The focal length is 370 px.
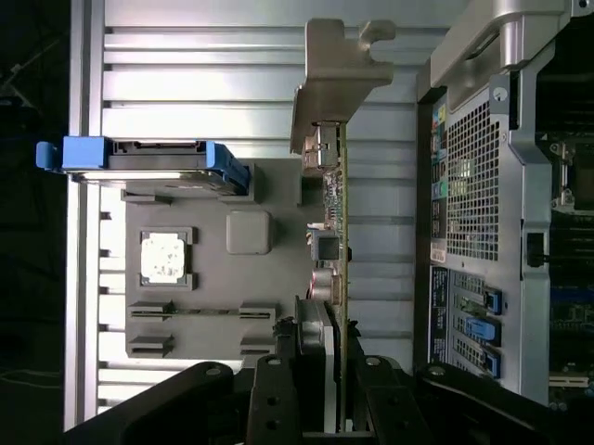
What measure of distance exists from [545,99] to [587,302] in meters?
0.20

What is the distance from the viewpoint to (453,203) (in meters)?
0.31

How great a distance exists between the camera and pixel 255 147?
383 millimetres

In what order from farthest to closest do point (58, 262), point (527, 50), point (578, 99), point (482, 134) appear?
point (58, 262) > point (578, 99) > point (482, 134) > point (527, 50)

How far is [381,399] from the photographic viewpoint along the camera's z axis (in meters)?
0.09

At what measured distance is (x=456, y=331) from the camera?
1.136 feet

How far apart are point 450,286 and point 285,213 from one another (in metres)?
0.18

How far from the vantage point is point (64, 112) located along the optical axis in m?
1.22

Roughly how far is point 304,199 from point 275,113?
100mm

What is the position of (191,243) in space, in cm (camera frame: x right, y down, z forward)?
(-10.5, 1.6, 36.7)

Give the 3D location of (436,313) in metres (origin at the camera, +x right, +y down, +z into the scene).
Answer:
(0.139, 0.086, 0.360)

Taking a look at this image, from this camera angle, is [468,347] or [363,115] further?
[363,115]

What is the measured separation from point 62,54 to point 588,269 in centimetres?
151.3

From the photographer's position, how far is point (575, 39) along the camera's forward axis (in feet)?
0.88

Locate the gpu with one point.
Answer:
(338, 231)

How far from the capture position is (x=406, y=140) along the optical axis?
1.238 ft

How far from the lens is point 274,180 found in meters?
0.38

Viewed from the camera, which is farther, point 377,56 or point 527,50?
point 377,56
